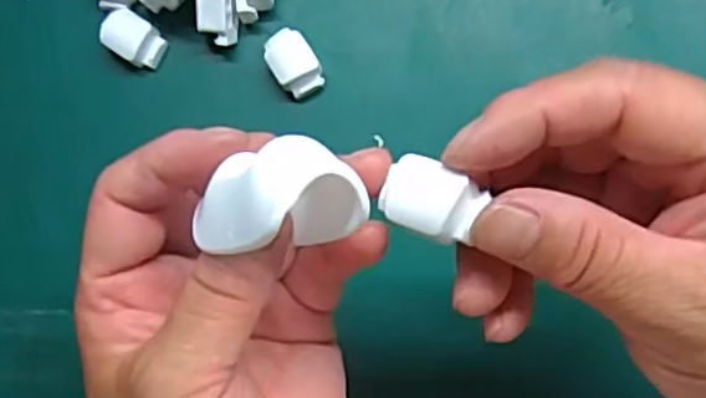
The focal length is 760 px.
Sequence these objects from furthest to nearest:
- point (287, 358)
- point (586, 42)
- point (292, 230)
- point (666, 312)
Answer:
point (586, 42) > point (287, 358) > point (292, 230) > point (666, 312)

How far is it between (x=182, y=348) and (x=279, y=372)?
0.046 m

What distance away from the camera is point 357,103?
31.2 cm

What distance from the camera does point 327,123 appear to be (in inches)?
12.30

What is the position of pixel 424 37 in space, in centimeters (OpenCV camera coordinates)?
(2.8, -6.5, 31.0)

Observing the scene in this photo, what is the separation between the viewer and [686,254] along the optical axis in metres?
0.178

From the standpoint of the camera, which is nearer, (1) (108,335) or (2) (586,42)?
(1) (108,335)

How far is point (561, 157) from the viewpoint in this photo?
203 millimetres

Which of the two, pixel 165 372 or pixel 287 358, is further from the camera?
pixel 287 358

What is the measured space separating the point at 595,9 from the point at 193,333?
8.24 inches

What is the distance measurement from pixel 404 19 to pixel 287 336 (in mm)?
148

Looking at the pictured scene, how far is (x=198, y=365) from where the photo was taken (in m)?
0.179

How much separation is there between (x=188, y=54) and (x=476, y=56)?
11.9 centimetres

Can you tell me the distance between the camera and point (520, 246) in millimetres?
183

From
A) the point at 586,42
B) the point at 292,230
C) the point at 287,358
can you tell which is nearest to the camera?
the point at 292,230

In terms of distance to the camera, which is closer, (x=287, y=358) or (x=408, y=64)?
(x=287, y=358)

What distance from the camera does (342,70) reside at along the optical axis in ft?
1.023

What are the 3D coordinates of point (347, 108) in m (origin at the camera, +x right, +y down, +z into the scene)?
(-0.003, -0.037, 0.312)

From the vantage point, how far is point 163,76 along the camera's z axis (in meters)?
0.319

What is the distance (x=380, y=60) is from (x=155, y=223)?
0.138 m

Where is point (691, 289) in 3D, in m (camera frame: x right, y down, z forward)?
(0.075, 0.020, 0.175)

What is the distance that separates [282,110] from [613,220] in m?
0.163

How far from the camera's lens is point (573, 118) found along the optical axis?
0.571 feet
